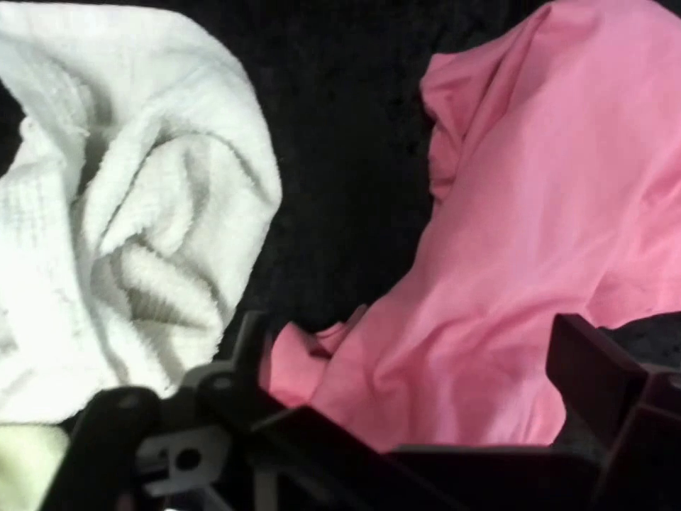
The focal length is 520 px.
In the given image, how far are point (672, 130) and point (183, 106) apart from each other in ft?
0.767

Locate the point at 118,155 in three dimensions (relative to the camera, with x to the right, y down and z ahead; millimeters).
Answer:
(-101, -45, 232)

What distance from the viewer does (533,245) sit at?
255 mm

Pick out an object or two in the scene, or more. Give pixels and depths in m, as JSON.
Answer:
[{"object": "crumpled white cloth", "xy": [140, 213], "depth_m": 0.237}, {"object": "pink cloth", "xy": [582, 177], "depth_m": 0.257}]

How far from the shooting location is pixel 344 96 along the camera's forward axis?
27.9cm

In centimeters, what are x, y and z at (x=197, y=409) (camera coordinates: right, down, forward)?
(-3.1, 3.3, 11.0)

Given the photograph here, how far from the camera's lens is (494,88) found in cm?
26.7

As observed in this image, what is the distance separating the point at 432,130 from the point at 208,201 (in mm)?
125

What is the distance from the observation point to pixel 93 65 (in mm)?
263

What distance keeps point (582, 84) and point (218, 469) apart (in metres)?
0.233

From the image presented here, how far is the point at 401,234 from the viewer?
0.960ft

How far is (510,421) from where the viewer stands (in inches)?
9.63

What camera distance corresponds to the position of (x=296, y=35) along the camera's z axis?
0.273 m

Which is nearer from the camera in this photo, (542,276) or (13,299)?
(13,299)

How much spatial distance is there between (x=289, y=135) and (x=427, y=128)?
0.075 metres

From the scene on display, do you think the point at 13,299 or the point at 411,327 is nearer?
the point at 13,299

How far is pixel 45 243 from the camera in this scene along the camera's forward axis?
0.703 ft

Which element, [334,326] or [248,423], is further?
[334,326]
